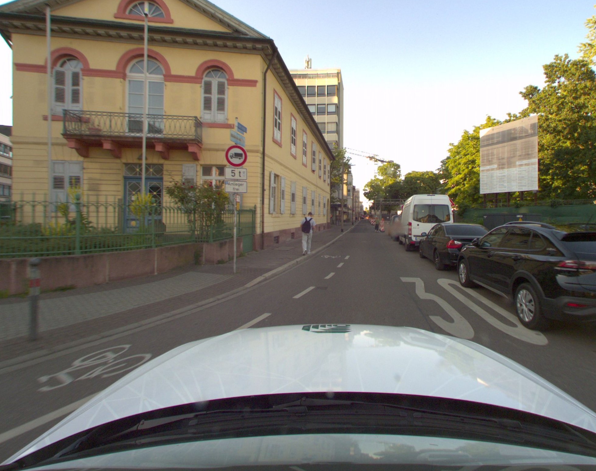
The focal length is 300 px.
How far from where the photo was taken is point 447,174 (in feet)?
161

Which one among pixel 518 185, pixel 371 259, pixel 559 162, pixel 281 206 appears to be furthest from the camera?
pixel 559 162

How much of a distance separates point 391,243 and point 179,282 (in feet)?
41.6

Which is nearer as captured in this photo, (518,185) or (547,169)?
(518,185)

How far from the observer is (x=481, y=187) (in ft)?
86.3

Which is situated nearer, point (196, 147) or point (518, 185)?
point (196, 147)

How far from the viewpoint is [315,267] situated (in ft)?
29.9

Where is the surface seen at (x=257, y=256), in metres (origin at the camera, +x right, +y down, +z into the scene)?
(-1.42, 0.72, 10.82)

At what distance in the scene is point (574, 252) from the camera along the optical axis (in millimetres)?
3424

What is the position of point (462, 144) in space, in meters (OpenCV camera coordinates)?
(26.80, -14.54, 45.16)

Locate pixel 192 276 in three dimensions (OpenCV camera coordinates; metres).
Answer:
(-2.50, 0.95, 7.44)

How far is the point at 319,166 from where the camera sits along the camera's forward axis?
96.0ft

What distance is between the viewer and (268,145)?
14146 millimetres

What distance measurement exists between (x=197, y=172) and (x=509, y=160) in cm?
2536

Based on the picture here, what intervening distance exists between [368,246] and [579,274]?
39.5ft

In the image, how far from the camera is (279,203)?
16.1m

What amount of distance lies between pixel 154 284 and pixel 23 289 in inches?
84.4

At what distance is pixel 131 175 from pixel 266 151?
18.7 ft

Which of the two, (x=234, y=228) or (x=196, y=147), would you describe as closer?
(x=234, y=228)

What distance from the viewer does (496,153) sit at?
2483 cm

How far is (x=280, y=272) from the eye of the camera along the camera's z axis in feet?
27.3

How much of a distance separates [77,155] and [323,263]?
10804mm

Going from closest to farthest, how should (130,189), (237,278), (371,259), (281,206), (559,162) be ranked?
(237,278) → (371,259) → (130,189) → (281,206) → (559,162)
